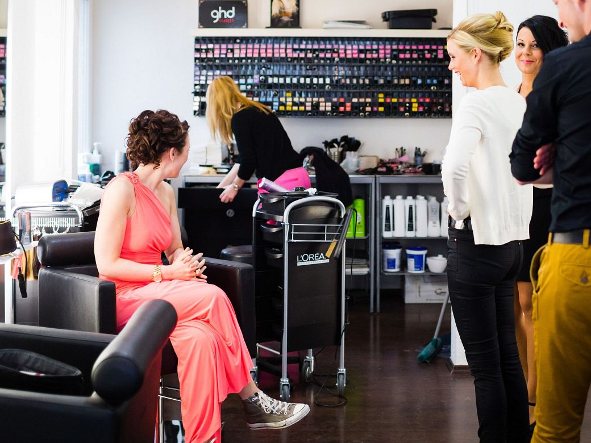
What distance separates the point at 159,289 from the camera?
322 cm

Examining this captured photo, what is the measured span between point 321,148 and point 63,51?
283 centimetres

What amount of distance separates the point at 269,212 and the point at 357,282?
9.69 ft

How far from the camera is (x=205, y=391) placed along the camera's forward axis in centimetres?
303

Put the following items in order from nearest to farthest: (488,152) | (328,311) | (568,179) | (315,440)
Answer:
(568,179) < (488,152) < (315,440) < (328,311)

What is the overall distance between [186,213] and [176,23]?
1.79 meters

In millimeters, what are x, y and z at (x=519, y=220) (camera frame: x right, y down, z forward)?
(767, -4, 2771)

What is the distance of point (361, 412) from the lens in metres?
3.87

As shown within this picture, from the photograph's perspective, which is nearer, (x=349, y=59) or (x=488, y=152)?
(x=488, y=152)

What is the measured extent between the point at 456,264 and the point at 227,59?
14.9 feet

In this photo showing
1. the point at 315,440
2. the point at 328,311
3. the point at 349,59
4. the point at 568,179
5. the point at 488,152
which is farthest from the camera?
the point at 349,59

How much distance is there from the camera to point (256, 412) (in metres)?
3.52

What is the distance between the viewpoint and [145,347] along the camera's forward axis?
6.68 feet

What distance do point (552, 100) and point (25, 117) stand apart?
3393 mm

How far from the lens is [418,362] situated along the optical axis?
473cm

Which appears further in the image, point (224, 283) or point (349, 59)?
point (349, 59)

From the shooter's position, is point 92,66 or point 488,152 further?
point 92,66

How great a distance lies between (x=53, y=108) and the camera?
4697mm

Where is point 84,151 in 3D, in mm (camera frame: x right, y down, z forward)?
(-1793, -596, 7029)

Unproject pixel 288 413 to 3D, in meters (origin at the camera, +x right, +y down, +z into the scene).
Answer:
(-0.03, 0.83, 3.61)

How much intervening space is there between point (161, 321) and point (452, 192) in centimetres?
105

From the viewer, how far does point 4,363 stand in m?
2.05

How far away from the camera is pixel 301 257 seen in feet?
13.1
